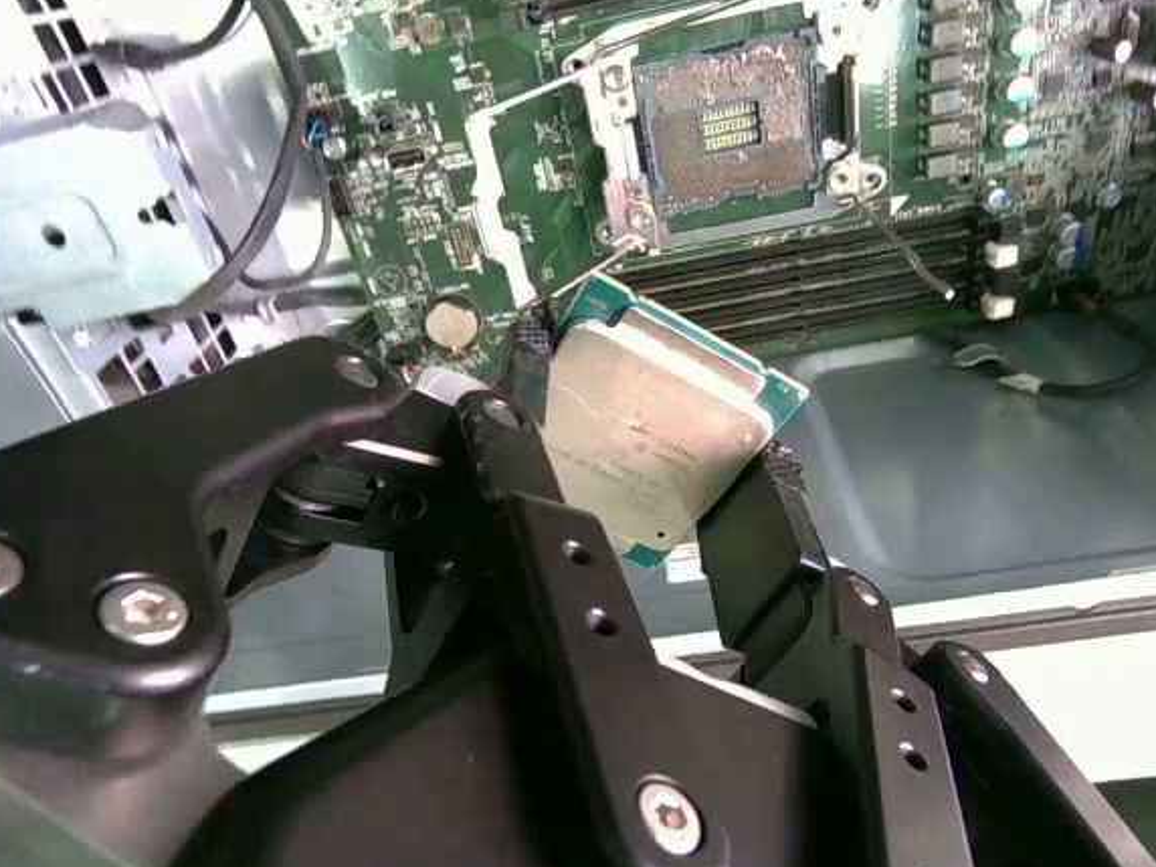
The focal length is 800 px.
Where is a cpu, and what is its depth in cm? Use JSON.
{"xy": [651, 437], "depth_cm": 14.7}
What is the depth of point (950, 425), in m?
0.27
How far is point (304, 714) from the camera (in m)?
0.22
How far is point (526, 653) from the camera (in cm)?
7.8
